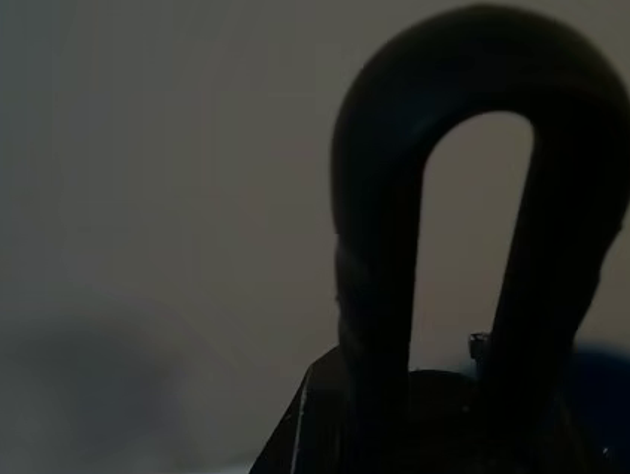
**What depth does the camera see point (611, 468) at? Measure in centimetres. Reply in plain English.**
The range from the camera to point (611, 468) is 6.9 centimetres.

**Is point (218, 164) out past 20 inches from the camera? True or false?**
false

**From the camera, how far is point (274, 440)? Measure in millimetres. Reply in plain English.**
Measured from the camera, point (274, 440) is 75 millimetres away.

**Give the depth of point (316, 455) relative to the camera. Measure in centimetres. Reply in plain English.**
Point (316, 455) sits 7.0 centimetres from the camera.

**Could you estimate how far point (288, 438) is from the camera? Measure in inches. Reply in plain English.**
In camera coordinates, point (288, 438) has a depth of 2.9 inches.

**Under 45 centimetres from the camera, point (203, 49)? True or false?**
true

